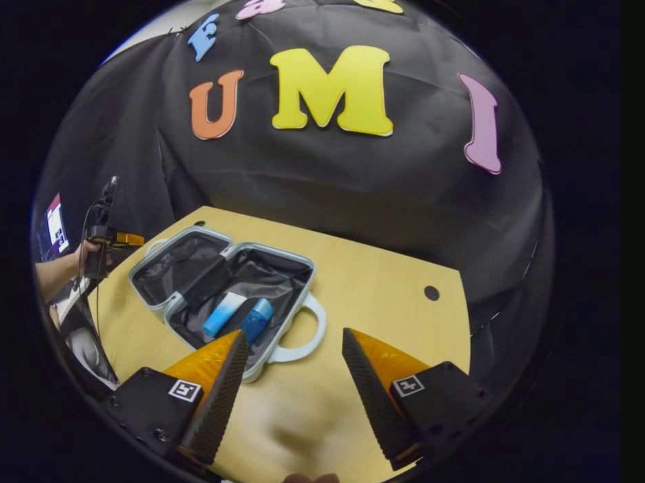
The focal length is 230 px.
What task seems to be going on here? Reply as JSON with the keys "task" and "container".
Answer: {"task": "packing or unpacking items", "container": "small open suitcase"}
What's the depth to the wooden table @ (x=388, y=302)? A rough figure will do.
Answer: Around 49 cm
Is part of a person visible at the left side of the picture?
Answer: Yes, a person's hand and arm can be seen there.
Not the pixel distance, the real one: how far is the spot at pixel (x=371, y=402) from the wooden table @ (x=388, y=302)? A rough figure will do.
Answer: Around 44 cm
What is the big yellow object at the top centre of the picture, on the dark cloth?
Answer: It is a yellow letter M.
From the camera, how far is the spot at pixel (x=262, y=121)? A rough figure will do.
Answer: Around 59 cm
